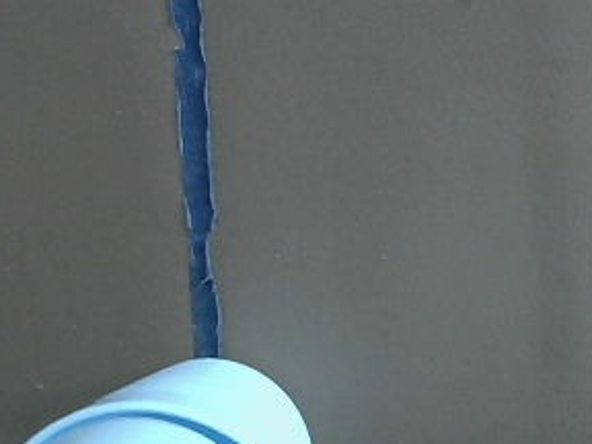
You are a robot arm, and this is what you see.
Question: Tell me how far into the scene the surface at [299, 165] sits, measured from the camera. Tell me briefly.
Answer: 27.7 centimetres from the camera.

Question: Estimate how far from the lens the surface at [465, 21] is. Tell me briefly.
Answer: Approximately 26.8 centimetres.

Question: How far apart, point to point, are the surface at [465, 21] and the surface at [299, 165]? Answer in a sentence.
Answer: The distance is about 6.2 centimetres.

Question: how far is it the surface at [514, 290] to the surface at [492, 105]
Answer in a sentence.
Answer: It's about 5.2 centimetres.

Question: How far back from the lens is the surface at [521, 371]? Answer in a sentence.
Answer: I'd estimate 27.7 centimetres.

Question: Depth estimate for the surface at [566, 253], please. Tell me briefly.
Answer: Roughly 27.2 centimetres from the viewpoint.

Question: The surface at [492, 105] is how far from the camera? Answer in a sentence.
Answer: The camera is 27.0 centimetres from the surface at [492, 105].

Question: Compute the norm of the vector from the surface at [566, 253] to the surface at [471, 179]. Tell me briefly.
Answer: Approximately 3.3 centimetres.

